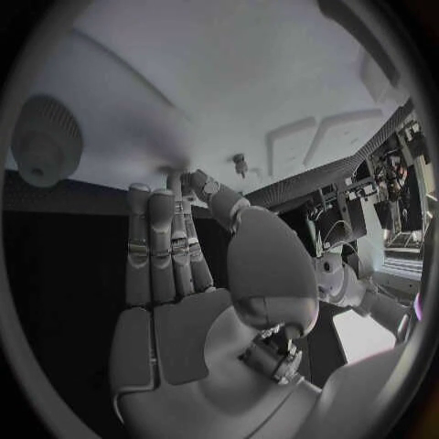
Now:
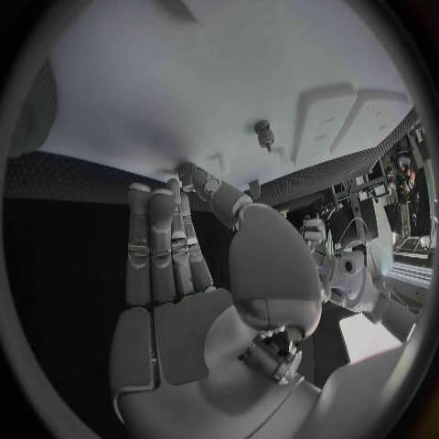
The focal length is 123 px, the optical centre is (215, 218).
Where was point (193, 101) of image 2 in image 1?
[186, 148]
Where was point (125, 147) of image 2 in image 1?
[135, 176]
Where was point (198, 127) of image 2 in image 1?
[190, 163]
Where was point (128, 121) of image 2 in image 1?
[139, 161]
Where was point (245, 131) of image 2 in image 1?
[225, 161]
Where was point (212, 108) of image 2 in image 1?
[199, 151]
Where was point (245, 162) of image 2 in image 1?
[228, 180]
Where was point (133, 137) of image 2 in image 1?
[141, 170]
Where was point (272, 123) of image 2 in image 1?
[246, 156]
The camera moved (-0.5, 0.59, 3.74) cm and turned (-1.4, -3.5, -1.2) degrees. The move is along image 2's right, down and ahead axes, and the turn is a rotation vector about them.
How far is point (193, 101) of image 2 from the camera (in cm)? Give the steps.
In image 1: (186, 148)
Lens distortion: too large to triangulate
Depth by eye ≈ 6.2 cm
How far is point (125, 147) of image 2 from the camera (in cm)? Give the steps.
In image 1: (135, 176)
Lens distortion: too large to triangulate
Depth by eye ≈ 7.6 cm
